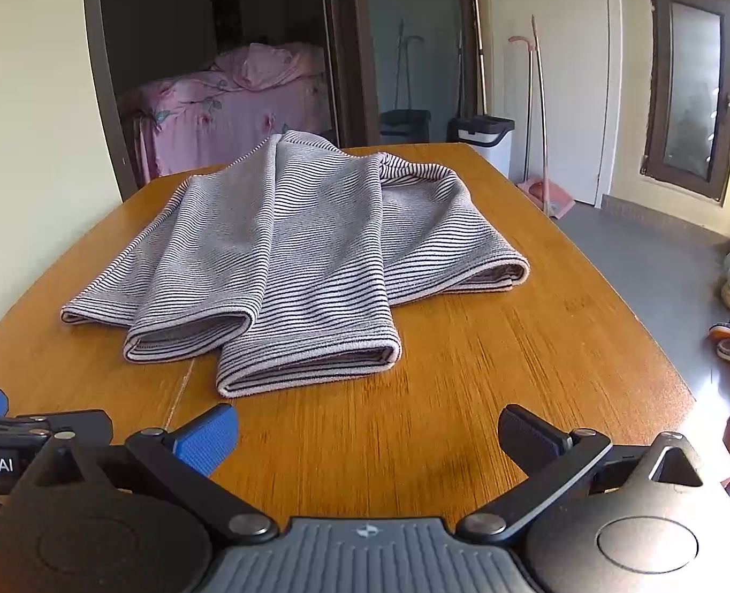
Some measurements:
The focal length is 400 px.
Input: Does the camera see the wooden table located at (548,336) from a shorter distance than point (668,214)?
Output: Yes.
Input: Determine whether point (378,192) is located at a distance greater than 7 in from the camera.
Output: Yes.
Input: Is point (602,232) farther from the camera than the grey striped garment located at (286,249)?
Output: Yes.
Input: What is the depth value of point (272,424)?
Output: 0.167 m.
